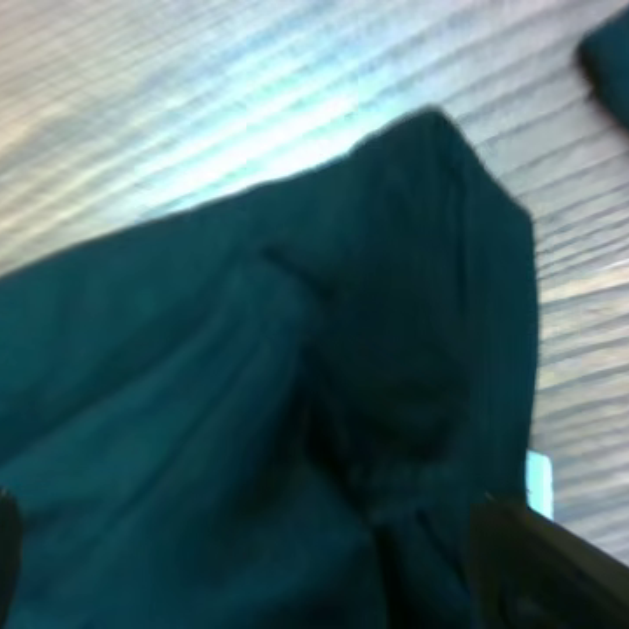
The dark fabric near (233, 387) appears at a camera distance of 20.6 cm.
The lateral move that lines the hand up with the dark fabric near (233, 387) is 0.3 cm to the left.
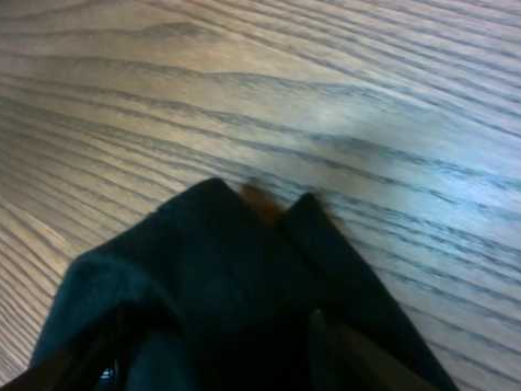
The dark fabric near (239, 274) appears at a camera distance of 10.8 cm.
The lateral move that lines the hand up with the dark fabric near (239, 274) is 0.7 cm to the right.
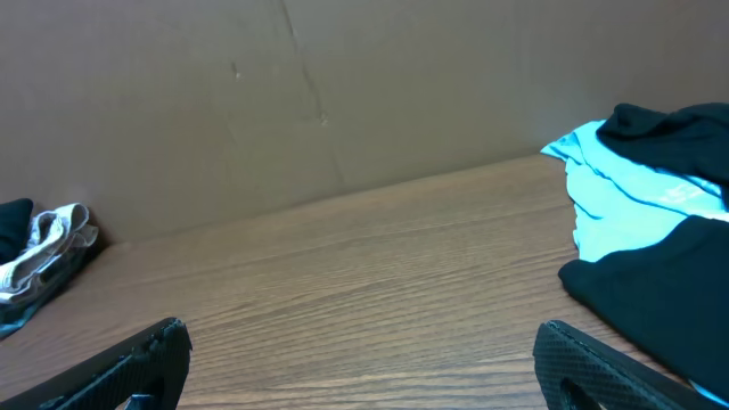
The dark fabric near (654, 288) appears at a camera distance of 29.1 cm.
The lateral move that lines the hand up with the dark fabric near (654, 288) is 23.2 cm to the right.
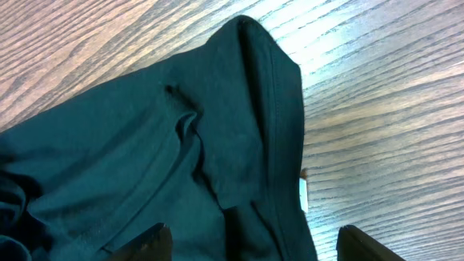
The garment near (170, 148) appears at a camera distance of 19.0 cm.
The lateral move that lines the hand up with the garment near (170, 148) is 6.2 cm to the left.
